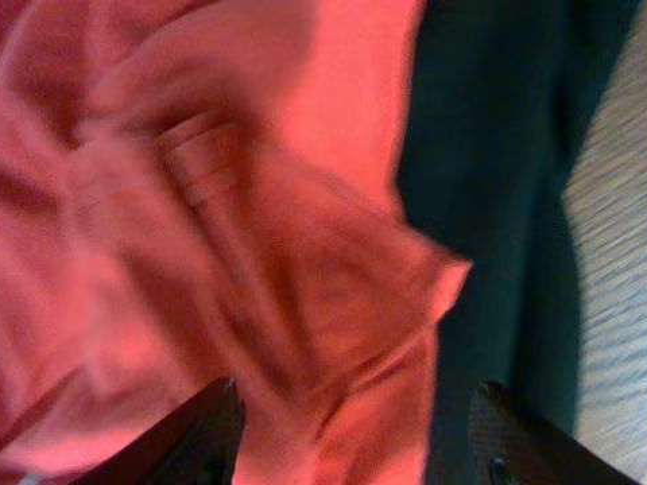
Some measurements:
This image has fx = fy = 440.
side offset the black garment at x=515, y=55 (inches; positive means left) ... -1.9
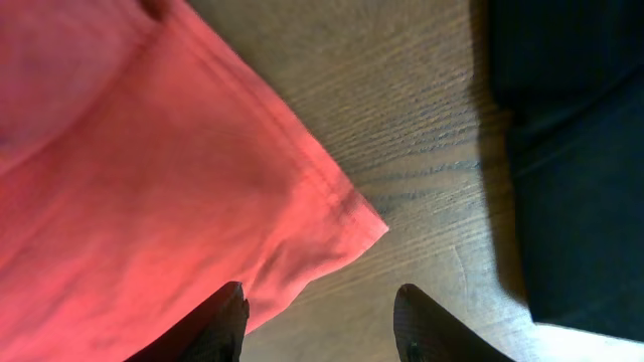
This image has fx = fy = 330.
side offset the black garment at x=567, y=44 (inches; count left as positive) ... -3.7
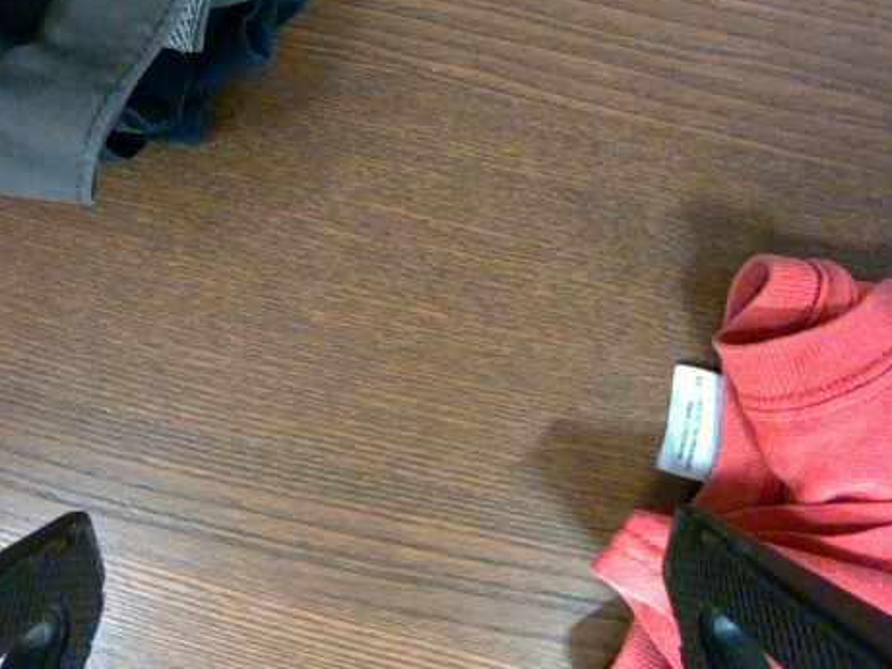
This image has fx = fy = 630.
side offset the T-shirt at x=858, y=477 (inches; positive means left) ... -5.1
